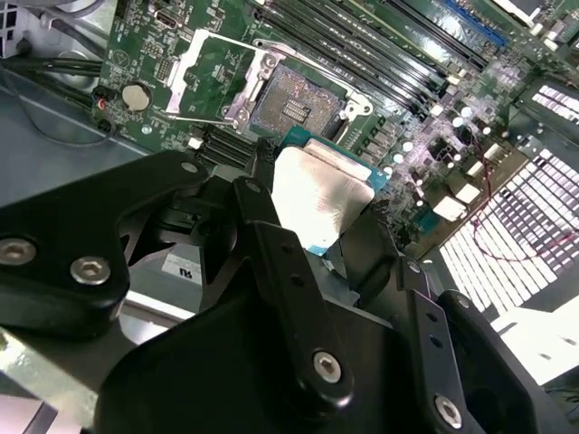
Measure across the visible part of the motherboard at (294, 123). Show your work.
True span ≈ 31.6 cm
Opposite edges: (115, 123), (507, 123)
Span in the image = 507 − 115 = 392 px
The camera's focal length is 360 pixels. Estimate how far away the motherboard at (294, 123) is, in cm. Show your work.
Distance = focal length × true span / span in the image = 360 × 31.6 / 392 = 29.0 cm
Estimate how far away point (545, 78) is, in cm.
25.5
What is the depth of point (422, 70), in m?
0.260
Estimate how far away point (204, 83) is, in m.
0.272
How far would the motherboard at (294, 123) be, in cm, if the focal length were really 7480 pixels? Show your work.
Distance = focal length × true span / span in the image = 7480 × 31.6 / 392 = 603.0 cm
